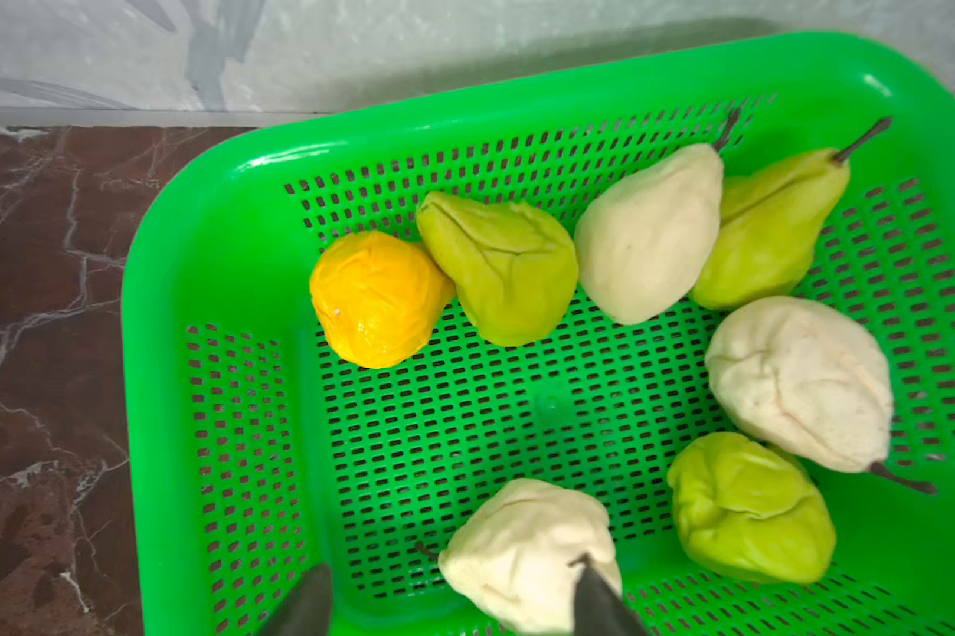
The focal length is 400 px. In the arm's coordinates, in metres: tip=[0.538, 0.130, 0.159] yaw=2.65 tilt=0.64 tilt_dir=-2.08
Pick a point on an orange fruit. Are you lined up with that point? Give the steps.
Orange fruit: pixel (380, 288)
Going straight down, the gripper lands at: (447, 492)
Error right in the picture ≈ -0.034 m
Error up in the picture ≈ 0.097 m
Picture right, in the arm's axes = (cos(yaw), sin(yaw)) = (cos(2.65), sin(2.65)) = (-0.882, 0.472)
Picture up, in the arm's axes = (-sin(yaw), cos(yaw)) = (-0.472, -0.882)
Move = error right · picture right + error up · picture up = -0.034 · (-0.882, 0.472) + 0.097 · (-0.472, -0.882) = (-0.016, -0.102) m
New position = tip + move = (0.538, 0.130) + (-0.016, -0.102) = (0.522, 0.028) m
Distance to move = √((-0.016)² + (-0.102)²) = 0.103 m
Lined up (within 0.02 m)? 0.103 ≥ 0.02, so no
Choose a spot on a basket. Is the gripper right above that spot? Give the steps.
Basket: pixel (302, 458)
Going straight down, the gripper lands at: (447, 492)
Error right in the picture ≈ -0.085 m
Error up in the picture ≈ 0.019 m
Picture right, in the arm's axes = (cos(yaw), sin(yaw)) = (cos(2.65), sin(2.65)) = (-0.882, 0.472)
Picture up, in the arm's axes = (-sin(yaw), cos(yaw)) = (-0.472, -0.882)
Move = error right · picture right + error up · picture up = -0.085 · (-0.882, 0.472) + 0.019 · (-0.472, -0.882) = (0.066, -0.057) m
New position = tip + move = (0.538, 0.130) + (0.066, -0.057) = (0.604, 0.073) m
Distance to move = √(0.066² + (-0.057)²) = 0.087 m
Lined up (within 0.02 m)? 0.087 ≥ 0.02, so no
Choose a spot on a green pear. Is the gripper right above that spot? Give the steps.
Green pear: pixel (778, 205)
Going straight down, the gripper lands at: (447, 492)
Error right in the picture ≈ 0.162 m
Error up in the picture ≈ 0.139 m
Picture right, in the arm's axes = (cos(yaw), sin(yaw)) = (cos(2.65), sin(2.65)) = (-0.882, 0.472)
Picture up, in the arm's axes = (-sin(yaw), cos(yaw)) = (-0.472, -0.882)
Move = error right · picture right + error up · picture up = 0.162 · (-0.882, 0.472) + 0.139 · (-0.472, -0.882) = (-0.208, -0.046) m
New position = tip + move = (0.538, 0.130) + (-0.208, -0.046) = (0.330, 0.084) m
Distance to move = √((-0.208)² + (-0.046)²) = 0.213 m
Lined up (within 0.02 m)? 0.213 ≥ 0.02, so no
